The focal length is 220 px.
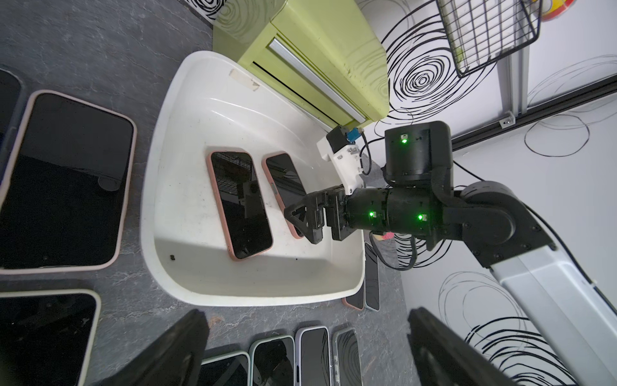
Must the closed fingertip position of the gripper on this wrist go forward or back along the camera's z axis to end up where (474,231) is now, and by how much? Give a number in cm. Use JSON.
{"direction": "forward", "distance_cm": 11.0}

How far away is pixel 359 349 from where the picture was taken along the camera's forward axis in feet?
1.471

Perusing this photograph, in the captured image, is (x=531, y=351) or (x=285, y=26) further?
(x=531, y=351)

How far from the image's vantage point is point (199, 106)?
0.306 m

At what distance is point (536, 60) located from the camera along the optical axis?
495mm

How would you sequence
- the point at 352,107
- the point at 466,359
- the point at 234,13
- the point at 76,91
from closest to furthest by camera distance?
1. the point at 466,359
2. the point at 76,91
3. the point at 234,13
4. the point at 352,107

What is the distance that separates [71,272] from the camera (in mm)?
185

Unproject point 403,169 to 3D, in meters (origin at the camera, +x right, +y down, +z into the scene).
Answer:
(0.107, -0.027, 0.238)

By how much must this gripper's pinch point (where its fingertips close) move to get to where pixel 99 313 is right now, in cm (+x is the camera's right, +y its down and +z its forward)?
(-17.7, 4.3, 8.8)

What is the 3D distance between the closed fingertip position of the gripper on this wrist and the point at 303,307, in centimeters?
30.0

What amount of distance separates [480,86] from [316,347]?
705 mm

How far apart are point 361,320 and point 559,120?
0.736m

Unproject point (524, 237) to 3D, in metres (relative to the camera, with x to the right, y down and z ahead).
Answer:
(0.191, 0.035, 0.189)

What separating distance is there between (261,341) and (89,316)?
18.5 centimetres

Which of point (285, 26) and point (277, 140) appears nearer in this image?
point (285, 26)

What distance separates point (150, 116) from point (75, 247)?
15.5cm

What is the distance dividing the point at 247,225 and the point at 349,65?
0.267 m

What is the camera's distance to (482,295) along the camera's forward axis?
0.604m

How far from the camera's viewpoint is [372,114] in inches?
16.56

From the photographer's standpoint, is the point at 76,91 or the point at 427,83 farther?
the point at 427,83

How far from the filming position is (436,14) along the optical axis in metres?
0.423

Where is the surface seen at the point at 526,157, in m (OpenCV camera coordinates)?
(0.631, -0.101, 0.615)

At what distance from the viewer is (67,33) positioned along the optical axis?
0.741ft

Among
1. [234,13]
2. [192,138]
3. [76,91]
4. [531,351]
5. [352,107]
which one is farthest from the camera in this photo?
[531,351]

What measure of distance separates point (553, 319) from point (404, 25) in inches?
19.37

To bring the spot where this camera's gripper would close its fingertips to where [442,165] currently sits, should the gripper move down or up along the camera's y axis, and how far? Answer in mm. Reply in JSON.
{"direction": "up", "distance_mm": 79}

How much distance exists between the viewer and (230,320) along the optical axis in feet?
0.897
